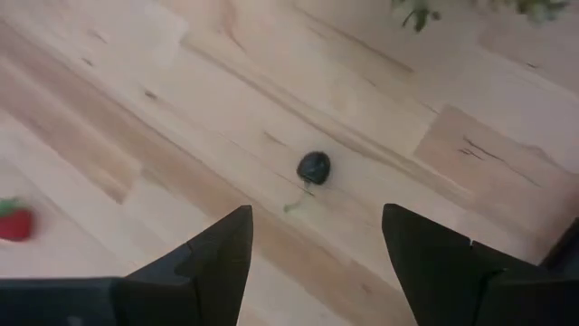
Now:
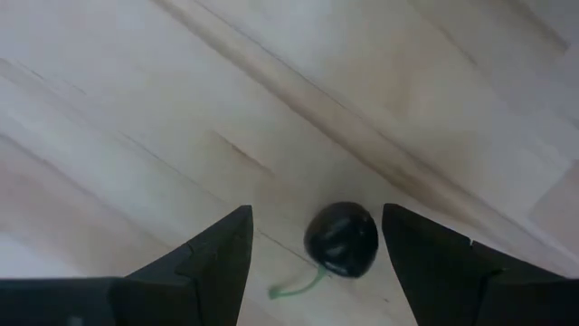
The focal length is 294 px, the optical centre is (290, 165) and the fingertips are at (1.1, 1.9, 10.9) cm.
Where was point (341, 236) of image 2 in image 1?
[312, 165]
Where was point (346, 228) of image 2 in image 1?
[314, 161]
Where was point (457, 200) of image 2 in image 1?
[377, 150]
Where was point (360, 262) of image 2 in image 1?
[322, 176]
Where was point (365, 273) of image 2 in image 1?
[326, 181]
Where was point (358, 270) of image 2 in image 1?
[321, 179]
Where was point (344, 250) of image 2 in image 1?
[314, 170]
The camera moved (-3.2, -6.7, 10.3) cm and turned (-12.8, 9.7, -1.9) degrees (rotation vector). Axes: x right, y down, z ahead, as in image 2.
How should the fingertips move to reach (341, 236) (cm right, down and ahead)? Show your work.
Same point in image 1: (312, 165)
Lens distortion: small
With the camera's turn undone = (312, 165) rotated by (12.8, -9.7, 1.9) degrees = (263, 98)
Disparity in y = 98 − 236 = -138 px
Pixels from centre = 98 − 165 = -67 px
Depth = (focal length × move down − pixels from centre × move ahead) / disparity = (294 × (-6.7) − (-67) × 10.3) / (-138) = (-1969.8 − (-690.1)) / (-138) = -1279.7 / (-138) = 9.3 cm
Right of the camera = (x − centre x) × depth / focal length = (341 − 290) × 9.3 / 294 = 1.6 cm
Down from the camera = (y − centre y) × depth / focal length = (236 − 165) × 9.3 / 294 = 2.2 cm
From the fingertips = (right, down, depth) − fingertips = (1.6, 2.2, 9.3) − (1.1, 1.9, 10.9) = (0.5, 0.3, -1.6) cm
Between the fingers? yes
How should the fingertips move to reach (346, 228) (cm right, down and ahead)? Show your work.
Same point in image 1: (314, 161)
Lens distortion: small
With the camera's turn undone = (314, 161) rotated by (12.8, -9.7, 1.9) degrees = (265, 94)
Disparity in y = 94 − 228 = -134 px
Pixels from centre = 94 − 165 = -71 px
Depth = (focal length × move down − pixels from centre × move ahead) / disparity = (294 × (-6.7) − (-71) × 10.3) / (-134) = (-1969.8 − (-731.3)) / (-134) = -1238.5 / (-134) = 9.2 cm
Right of the camera = (x − centre x) × depth / focal length = (346 − 290) × 9.2 / 294 = 1.8 cm
Down from the camera = (y − centre y) × depth / focal length = (228 − 165) × 9.2 / 294 = 2.0 cm
From the fingertips = (right, down, depth) − fingertips = (1.8, 2.0, 9.2) − (1.1, 1.9, 10.9) = (0.7, 0.1, -1.7) cm
Between the fingers? yes
